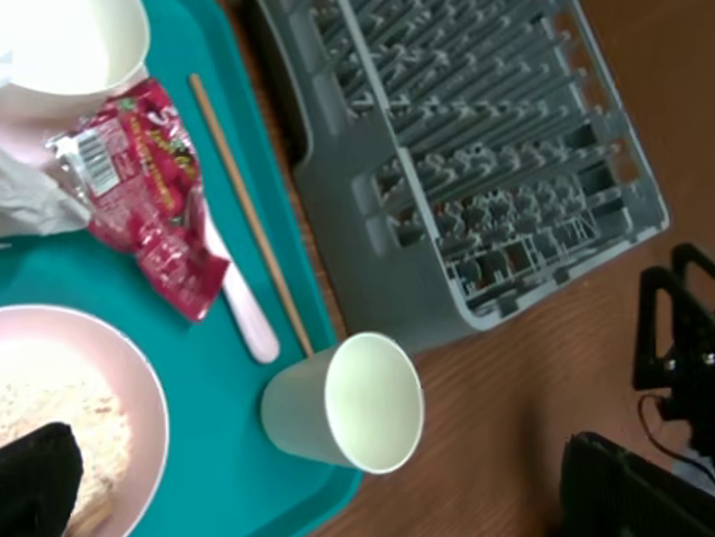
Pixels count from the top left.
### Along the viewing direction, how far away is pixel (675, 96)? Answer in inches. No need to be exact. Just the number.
34

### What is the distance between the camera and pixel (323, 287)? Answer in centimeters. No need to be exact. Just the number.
41

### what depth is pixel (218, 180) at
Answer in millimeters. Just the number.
363

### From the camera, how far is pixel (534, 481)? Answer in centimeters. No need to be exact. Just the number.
51

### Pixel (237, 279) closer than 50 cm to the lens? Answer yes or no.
Yes

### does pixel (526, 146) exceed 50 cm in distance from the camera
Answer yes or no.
Yes

